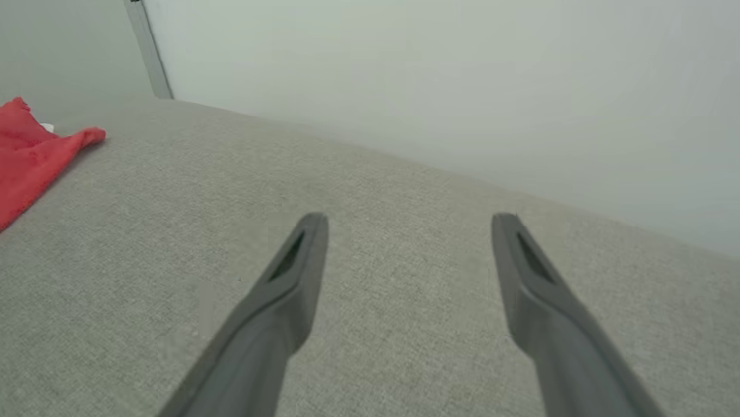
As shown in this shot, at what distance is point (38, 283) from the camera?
0.278 meters

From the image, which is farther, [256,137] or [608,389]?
[256,137]

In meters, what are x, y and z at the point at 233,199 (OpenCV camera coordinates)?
(-0.110, -0.008, 0.352)

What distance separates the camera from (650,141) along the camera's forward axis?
0.423 m

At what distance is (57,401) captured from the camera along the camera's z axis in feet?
0.691

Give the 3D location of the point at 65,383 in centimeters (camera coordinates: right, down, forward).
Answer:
(-15.2, 8.7, 21.8)

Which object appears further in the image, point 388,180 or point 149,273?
point 388,180

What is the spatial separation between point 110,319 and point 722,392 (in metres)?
0.332

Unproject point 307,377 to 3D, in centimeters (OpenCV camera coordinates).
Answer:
(-3.1, 8.4, 21.4)

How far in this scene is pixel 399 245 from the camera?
0.298 meters

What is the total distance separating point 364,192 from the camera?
364 mm

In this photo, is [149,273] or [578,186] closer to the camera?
[149,273]

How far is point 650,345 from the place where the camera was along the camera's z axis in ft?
0.728

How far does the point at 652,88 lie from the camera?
15.68 inches

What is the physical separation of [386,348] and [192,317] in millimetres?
112

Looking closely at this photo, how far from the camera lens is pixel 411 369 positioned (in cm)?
21.5

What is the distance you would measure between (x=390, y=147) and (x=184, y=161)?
0.299m

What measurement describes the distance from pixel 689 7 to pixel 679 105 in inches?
3.61

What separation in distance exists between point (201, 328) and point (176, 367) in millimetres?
25

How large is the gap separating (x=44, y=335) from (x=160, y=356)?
73mm

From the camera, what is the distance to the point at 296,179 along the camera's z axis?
0.382 meters

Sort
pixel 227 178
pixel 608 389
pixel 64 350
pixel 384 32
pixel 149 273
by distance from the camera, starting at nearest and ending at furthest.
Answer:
pixel 608 389 → pixel 64 350 → pixel 149 273 → pixel 227 178 → pixel 384 32

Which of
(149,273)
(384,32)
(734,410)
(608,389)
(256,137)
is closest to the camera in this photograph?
(608,389)
